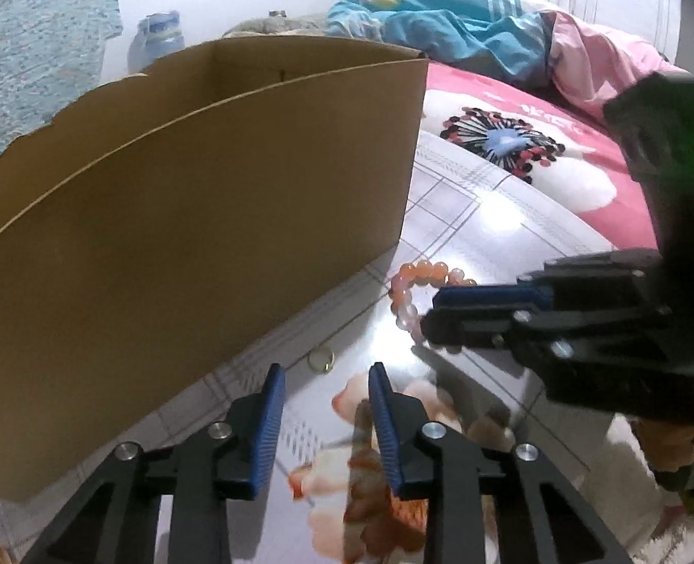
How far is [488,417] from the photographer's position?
0.126 metres

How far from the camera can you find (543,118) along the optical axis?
1.025 ft

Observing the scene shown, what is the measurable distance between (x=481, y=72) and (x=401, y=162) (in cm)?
49.5

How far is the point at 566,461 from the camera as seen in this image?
107 millimetres

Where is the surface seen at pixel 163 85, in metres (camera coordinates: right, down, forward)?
(-0.153, -0.172, 0.197)

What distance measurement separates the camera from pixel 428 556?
0.144 feet

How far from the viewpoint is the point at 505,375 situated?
0.138 m

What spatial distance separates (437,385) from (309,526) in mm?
84

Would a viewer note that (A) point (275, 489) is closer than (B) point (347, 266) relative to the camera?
Yes

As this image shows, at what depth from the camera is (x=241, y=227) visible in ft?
0.316

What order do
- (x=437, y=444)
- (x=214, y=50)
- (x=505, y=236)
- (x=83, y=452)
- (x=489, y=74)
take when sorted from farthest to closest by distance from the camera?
(x=489, y=74)
(x=214, y=50)
(x=505, y=236)
(x=83, y=452)
(x=437, y=444)

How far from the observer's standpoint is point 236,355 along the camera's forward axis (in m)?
0.142

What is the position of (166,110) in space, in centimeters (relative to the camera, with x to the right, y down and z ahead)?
(-15.5, -15.4, 21.4)

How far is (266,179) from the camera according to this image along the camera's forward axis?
9.1 centimetres

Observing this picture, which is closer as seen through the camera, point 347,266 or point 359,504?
point 359,504

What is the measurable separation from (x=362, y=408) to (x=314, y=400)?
21mm

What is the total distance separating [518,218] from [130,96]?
31.4 cm

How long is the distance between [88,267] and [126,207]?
0.020 m

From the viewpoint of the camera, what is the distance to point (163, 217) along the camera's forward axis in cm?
7.2

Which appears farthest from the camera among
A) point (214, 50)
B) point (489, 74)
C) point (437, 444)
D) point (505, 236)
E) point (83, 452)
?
point (489, 74)

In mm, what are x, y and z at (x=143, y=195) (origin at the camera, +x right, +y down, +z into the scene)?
(-49, -22, 64)

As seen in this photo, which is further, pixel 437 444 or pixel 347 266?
pixel 347 266

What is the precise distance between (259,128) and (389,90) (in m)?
0.055
